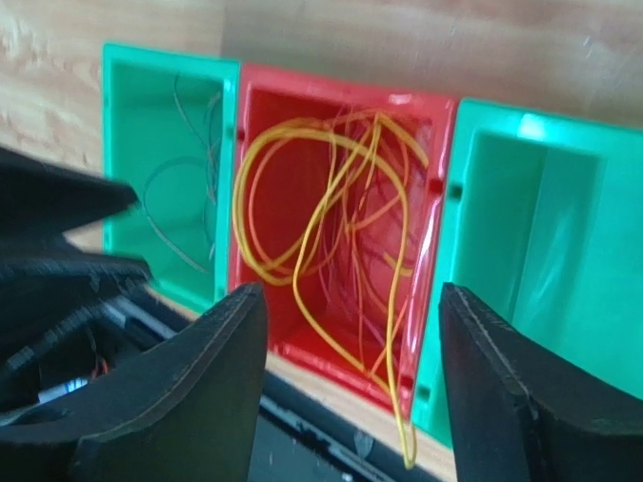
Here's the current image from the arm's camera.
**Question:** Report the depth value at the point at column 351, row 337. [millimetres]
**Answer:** 366 millimetres

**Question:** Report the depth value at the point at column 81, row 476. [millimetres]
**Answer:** 53 millimetres

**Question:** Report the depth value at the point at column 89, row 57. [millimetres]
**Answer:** 527 millimetres

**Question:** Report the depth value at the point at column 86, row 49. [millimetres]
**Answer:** 528 millimetres

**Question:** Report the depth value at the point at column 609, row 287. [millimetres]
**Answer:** 279 millimetres

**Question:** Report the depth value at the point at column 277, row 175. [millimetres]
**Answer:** 324 millimetres

